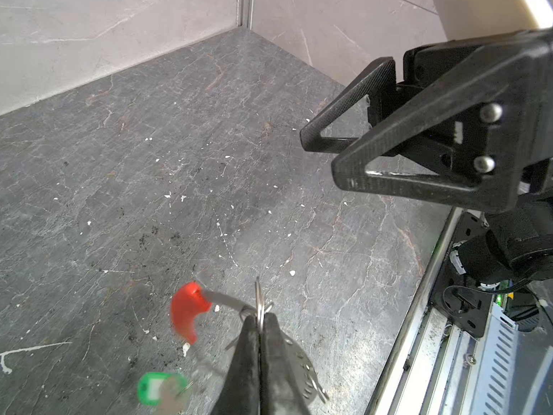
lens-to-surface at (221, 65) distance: 23.0 inches
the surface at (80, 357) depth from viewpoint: 10.3 inches
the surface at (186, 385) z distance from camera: 10.6 inches
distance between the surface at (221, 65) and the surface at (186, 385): 24.0 inches
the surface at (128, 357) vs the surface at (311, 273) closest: the surface at (128, 357)
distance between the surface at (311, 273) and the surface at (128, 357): 9.6 inches
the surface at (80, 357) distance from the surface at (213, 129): 14.8 inches
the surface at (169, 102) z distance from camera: 19.1 inches
